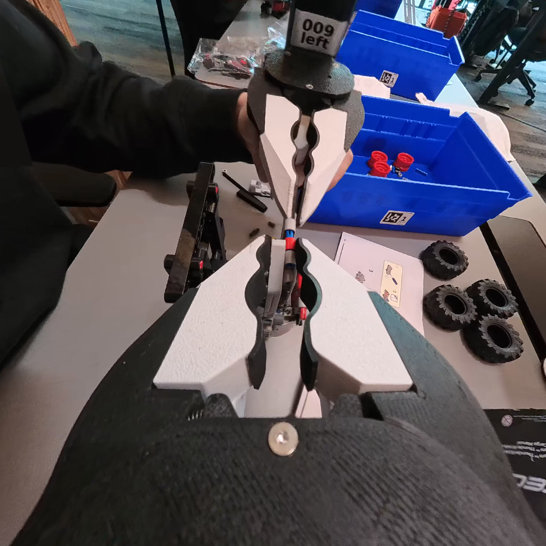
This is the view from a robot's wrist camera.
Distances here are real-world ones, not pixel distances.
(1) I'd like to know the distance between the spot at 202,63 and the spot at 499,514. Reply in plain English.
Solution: The 3D distance between the spot at 202,63 and the spot at 499,514 comes to 81.0 centimeters.
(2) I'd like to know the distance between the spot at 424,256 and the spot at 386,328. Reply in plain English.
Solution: The 3D distance between the spot at 424,256 and the spot at 386,328 comes to 34.0 centimeters.
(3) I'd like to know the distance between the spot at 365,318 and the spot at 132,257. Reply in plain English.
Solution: The 3D distance between the spot at 365,318 and the spot at 132,257 comes to 31.4 centimeters.
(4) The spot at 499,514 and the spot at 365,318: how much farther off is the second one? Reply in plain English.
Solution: The offset in depth of the spot at 365,318 relative to the spot at 499,514 is 4.0 centimeters.
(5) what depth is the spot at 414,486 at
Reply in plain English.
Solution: The spot at 414,486 is at a depth of 4.4 centimeters.
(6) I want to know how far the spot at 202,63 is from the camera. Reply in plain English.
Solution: From the lens, the spot at 202,63 is about 59.9 centimeters away.
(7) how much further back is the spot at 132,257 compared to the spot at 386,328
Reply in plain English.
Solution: Depth-wise, the spot at 132,257 exceeds the spot at 386,328 by 24.1 centimeters.
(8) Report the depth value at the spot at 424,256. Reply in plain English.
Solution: From where the picture was taken, the spot at 424,256 is about 35.9 centimeters away.
